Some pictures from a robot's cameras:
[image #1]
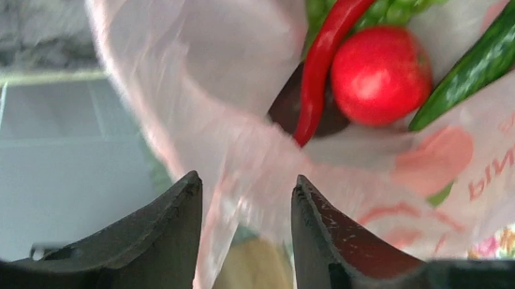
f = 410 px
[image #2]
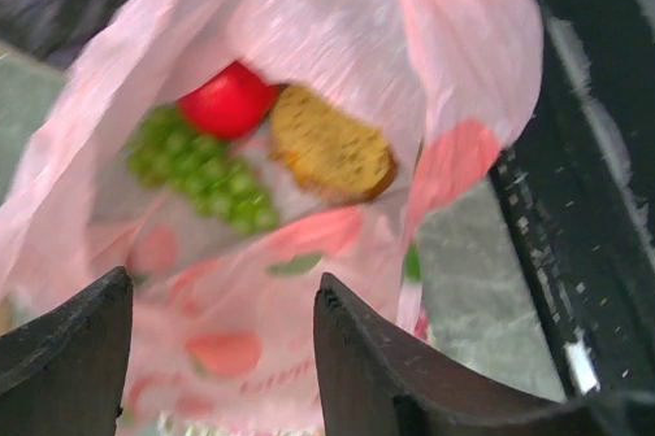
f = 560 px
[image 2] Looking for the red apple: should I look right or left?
Left
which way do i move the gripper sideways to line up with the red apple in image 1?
Right
